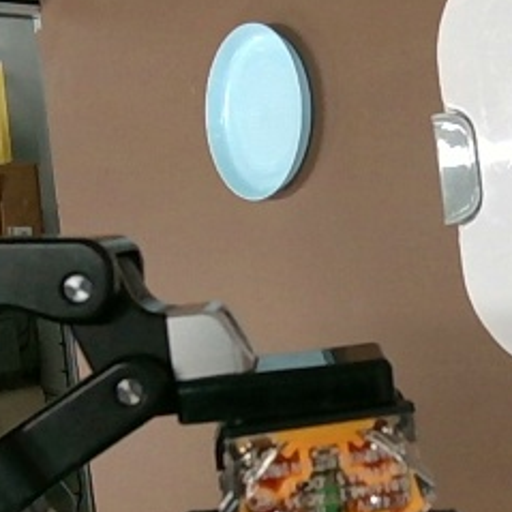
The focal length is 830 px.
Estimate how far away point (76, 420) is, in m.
0.14
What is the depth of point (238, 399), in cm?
14.4
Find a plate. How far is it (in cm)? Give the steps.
Pixel: (258, 103)
Opposite edges: (259, 24), (259, 200)
Size in the image = 200 - 24 = 176 px
Physical size ~ 18.0 cm
Distance = focal length * physical size / size in the image = 830 * 18.0 / 176 = 84.9 cm
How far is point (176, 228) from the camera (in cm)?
105.5
